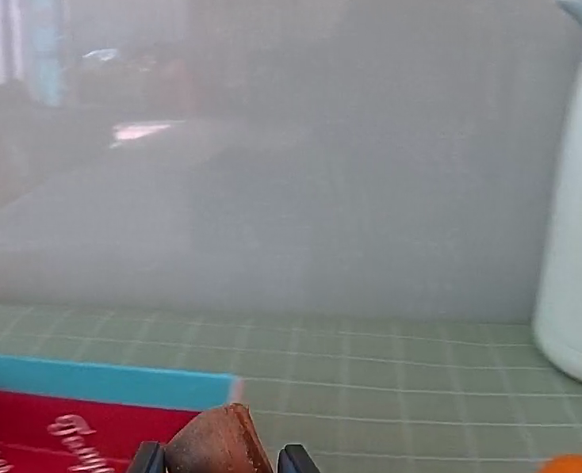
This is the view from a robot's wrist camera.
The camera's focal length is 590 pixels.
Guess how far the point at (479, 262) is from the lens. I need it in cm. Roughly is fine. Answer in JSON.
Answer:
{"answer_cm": 48}
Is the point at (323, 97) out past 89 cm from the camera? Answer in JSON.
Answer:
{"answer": false}
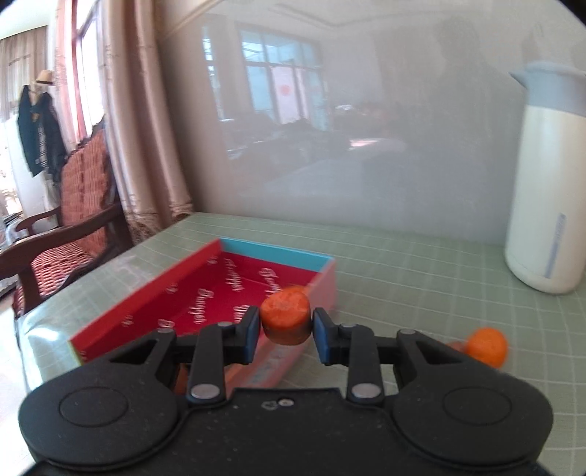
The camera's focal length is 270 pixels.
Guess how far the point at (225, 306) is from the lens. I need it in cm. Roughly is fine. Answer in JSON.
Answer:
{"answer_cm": 32}
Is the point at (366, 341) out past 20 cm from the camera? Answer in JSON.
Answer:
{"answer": false}
